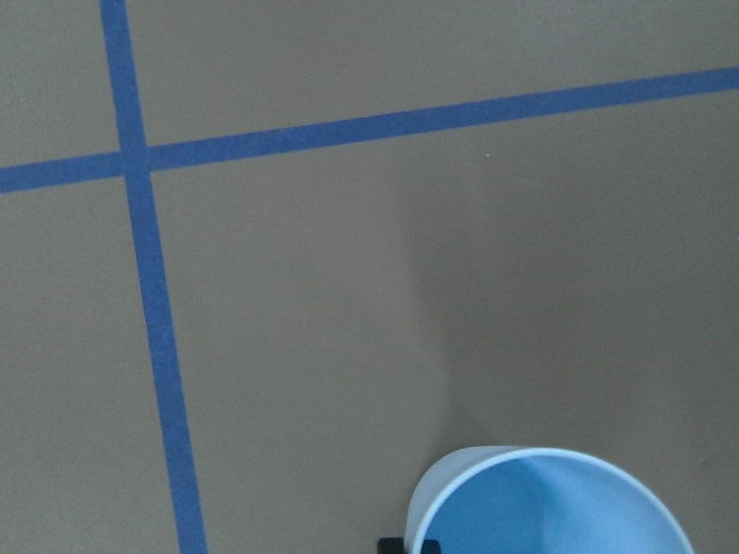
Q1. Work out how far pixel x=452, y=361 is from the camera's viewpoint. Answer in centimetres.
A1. Roughly 22.2 centimetres

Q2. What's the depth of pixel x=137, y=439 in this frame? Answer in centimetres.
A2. Roughly 21.0 centimetres

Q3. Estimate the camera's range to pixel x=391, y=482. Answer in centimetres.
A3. Roughly 21.7 centimetres

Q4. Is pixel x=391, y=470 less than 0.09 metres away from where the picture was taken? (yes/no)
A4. No

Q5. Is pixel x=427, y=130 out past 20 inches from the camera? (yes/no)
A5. No

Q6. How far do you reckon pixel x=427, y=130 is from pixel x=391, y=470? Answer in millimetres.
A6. Roughly 140 millimetres

